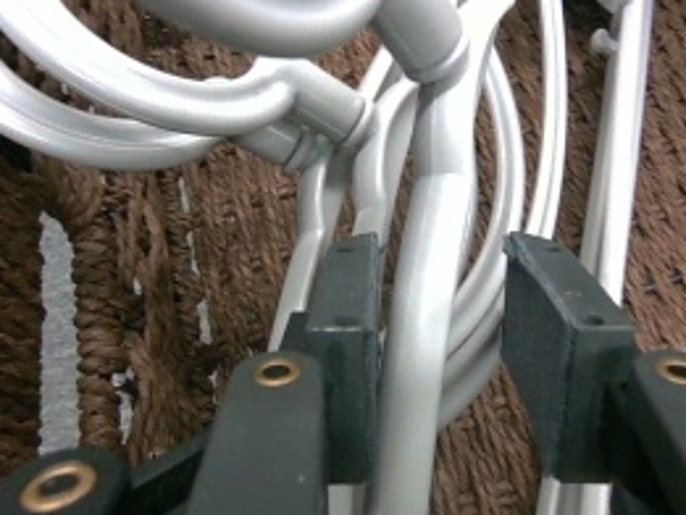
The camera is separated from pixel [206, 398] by 7.5 inches.
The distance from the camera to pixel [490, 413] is 7.2 inches.
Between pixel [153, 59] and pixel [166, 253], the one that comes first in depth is pixel [166, 253].
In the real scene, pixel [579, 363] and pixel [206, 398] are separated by 5.6 inches, point to point.
